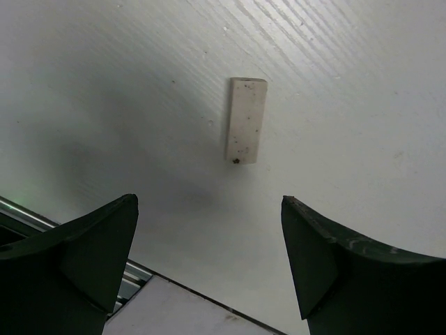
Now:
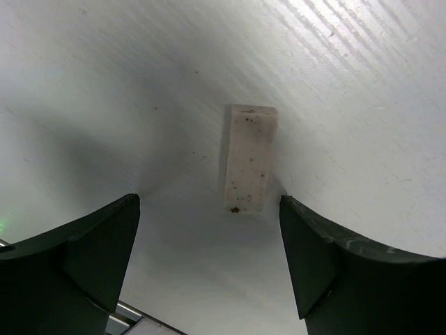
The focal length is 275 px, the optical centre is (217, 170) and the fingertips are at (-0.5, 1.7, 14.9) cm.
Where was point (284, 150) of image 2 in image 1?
[270, 113]
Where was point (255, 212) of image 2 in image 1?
[251, 162]
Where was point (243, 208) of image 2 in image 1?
[242, 159]
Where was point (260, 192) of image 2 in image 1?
[255, 145]
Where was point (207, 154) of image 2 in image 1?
[212, 118]
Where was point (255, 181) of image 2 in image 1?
[251, 135]
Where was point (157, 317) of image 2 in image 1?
[166, 275]
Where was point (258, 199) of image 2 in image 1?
[253, 151]
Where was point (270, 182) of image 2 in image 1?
[261, 139]
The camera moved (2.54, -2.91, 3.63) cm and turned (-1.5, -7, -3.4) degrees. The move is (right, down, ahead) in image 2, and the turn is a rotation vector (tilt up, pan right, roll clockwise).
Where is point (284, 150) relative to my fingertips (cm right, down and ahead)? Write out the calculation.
Same point in image 1: (270, 113)
Lens distortion: small
With the camera's turn undone = (270, 113) rotated by (1.5, 7, 3.4) degrees = (310, 108)
Shift in y = 108 - 150 = -42 px
Pixels from centre = 108 - 170 = -62 px
Depth = (focal length · move down - pixels from centre · move ahead) / shift = (275 · (-2.91) - (-62) · 3.63) / (-42) = (-800.25 - (-225.06)) / (-42) = -575.19 / (-42) = 13.7 cm
Right of the camera = (x - centre x) · depth / focal length = (284 - 217) · 13.7 / 275 = 3.3 cm
Down from the camera = (y - centre y) · depth / focal length = (150 - 170) · 13.7 / 275 = -1.0 cm
From the fingertips = (right, down, depth) - fingertips = (3.3, -1.0, 13.7) - (-0.5, 1.7, 14.9) = (3.8, -2.7, -1.2) cm
Between the fingers? no
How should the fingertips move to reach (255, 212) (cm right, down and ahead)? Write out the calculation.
Same point in image 1: (251, 162)
Lens distortion: small
With the camera's turn undone = (251, 162) rotated by (1.5, 7, 3.4) degrees = (286, 158)
Shift in y = 158 - 212 = -54 px
Pixels from centre = 158 - 170 = -12 px
Depth = (focal length · move down - pixels from centre · move ahead) / shift = (275 · (-2.91) - (-12) · 3.63) / (-54) = (-800.25 - (-43.56)) / (-54) = -756.69 / (-54) = 14.0 cm
Right of the camera = (x - centre x) · depth / focal length = (255 - 217) · 14.0 / 275 = 1.9 cm
Down from the camera = (y - centre y) · depth / focal length = (212 - 170) · 14.0 / 275 = 2.1 cm
From the fingertips = (right, down, depth) - fingertips = (1.9, 2.1, 14.0) - (-0.5, 1.7, 14.9) = (2.4, 0.4, -0.9) cm
Between the fingers? maybe
